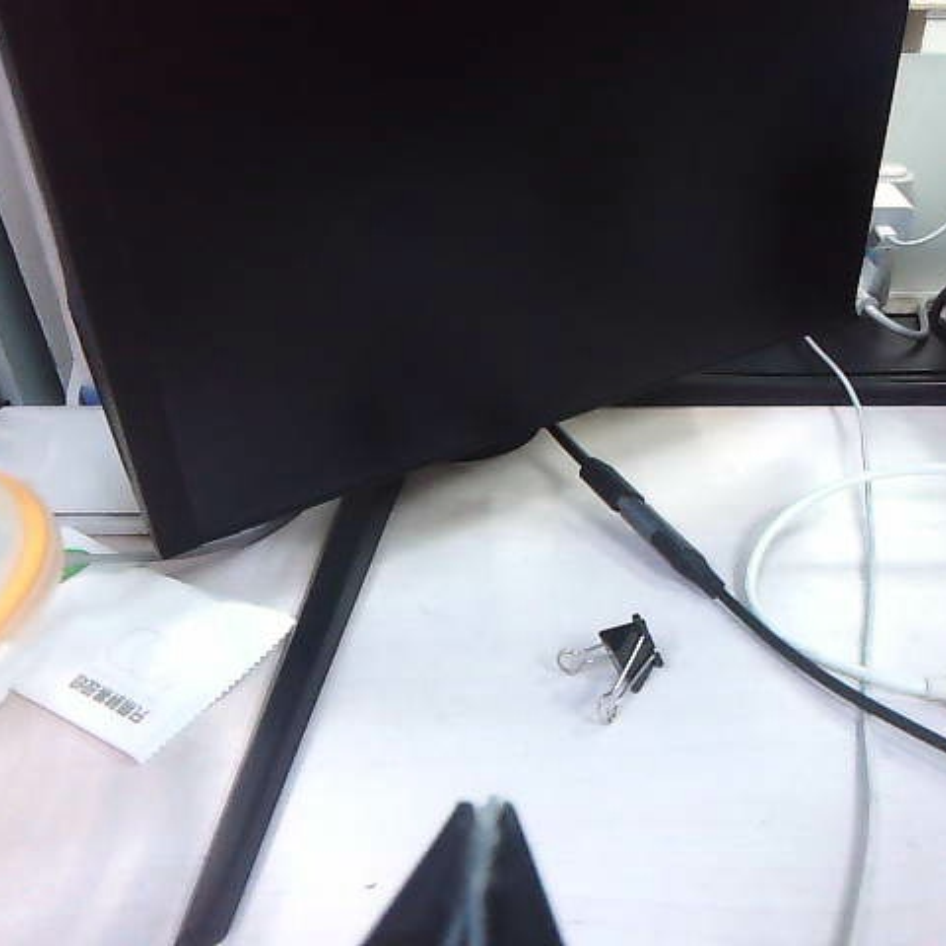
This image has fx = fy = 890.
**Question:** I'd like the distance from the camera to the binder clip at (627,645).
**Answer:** It's 30.8 centimetres away.

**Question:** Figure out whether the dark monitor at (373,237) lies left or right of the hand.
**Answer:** The dark monitor? left.

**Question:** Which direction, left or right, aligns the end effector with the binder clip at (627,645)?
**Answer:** For the binder clip at (627,645), it's right.

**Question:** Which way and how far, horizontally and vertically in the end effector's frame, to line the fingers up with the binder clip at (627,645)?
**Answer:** Go 2.5 centimetres right and 12.2 centimetres down.

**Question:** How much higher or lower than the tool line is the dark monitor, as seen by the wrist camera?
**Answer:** Just 0.4 centimetres up.

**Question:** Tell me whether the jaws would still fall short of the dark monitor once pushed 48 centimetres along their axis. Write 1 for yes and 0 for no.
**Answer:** 0

